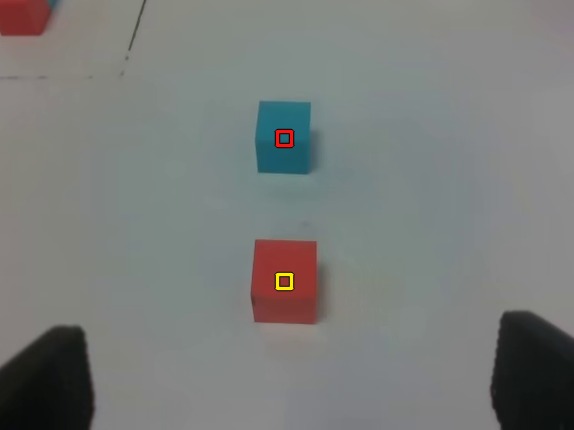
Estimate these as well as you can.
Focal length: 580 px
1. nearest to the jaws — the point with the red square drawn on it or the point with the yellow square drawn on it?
the point with the yellow square drawn on it
